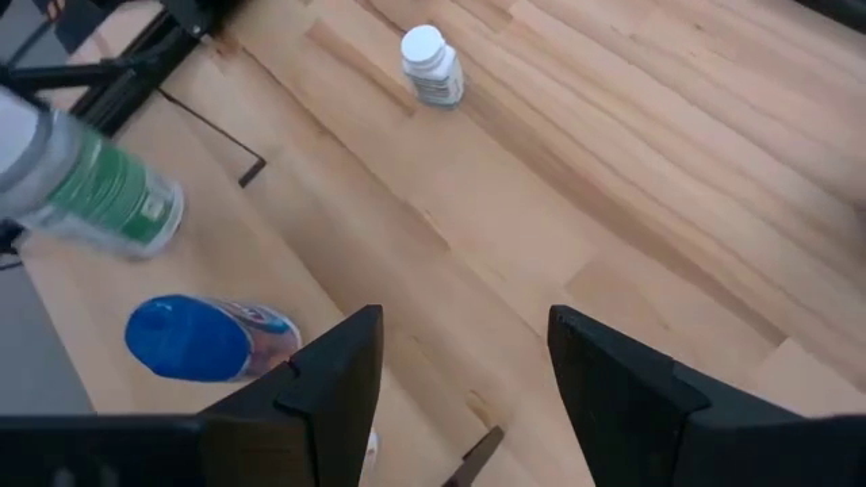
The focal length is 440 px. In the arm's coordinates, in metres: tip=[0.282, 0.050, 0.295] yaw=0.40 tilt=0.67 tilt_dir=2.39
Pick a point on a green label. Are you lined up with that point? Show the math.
Green label: pixel (102, 196)
Where the gripper would land if lowered vertically: (545, 345)
Offset right in the image: about -0.230 m
Offset up in the image: about 0.079 m
Image right, in the arm's axes = (cos(yaw), sin(yaw)) = (cos(0.40), sin(0.40)) = (0.921, 0.389)
Image up, in the arm's axes = (-sin(yaw), cos(yaw)) = (-0.389, 0.921)
Move = offset right * image right + offset up * image up = -0.230 * (0.921, 0.389) + 0.079 * (-0.389, 0.921) = (-0.243, -0.017) m
Goal = tip + move = (0.282, 0.050) + (-0.243, -0.017) = (0.039, 0.033) m
Distance to move = sqrt((-0.243)^2 + (-0.017)^2) = 0.244 m
Lined up (within 0.02 m)? 0.244 >= 0.02, so no
